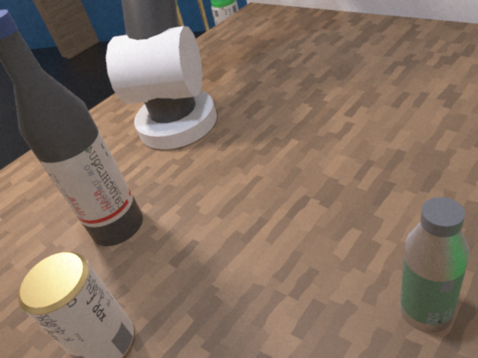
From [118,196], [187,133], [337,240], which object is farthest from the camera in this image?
[187,133]

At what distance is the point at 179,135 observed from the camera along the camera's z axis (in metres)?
0.683

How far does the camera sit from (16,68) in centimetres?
41.9

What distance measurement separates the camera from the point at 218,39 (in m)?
0.989

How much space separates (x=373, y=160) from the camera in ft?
1.924

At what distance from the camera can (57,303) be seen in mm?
362

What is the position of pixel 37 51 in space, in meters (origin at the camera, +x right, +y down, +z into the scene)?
(-1.719, -1.094, 3.610)

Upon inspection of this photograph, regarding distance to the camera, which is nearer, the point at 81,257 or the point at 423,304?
the point at 423,304

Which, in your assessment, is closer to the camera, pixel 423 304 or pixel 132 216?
pixel 423 304

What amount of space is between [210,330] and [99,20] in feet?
11.106

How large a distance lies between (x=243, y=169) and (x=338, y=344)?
0.966ft

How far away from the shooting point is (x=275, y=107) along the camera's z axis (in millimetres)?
732

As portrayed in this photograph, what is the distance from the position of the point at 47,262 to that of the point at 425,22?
0.815 metres

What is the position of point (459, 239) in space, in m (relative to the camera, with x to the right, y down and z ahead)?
(0.171, 0.047, 0.327)

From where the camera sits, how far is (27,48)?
0.421 meters

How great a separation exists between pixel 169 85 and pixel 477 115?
45.2 centimetres

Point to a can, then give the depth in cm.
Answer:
(75, 307), 37.2 cm

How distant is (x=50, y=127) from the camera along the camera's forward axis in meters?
0.444
